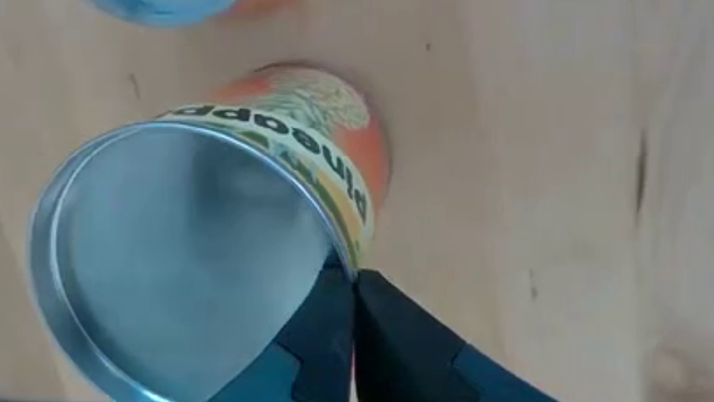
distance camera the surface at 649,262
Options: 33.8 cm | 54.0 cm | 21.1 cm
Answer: 21.1 cm
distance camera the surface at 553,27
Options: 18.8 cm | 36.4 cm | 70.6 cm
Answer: 18.8 cm
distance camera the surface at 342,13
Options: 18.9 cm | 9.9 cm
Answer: 18.9 cm
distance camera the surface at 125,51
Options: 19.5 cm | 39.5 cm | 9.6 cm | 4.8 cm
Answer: 19.5 cm
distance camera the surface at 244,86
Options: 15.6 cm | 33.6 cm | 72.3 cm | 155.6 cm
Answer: 15.6 cm
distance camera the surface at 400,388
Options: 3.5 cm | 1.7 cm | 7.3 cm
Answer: 7.3 cm
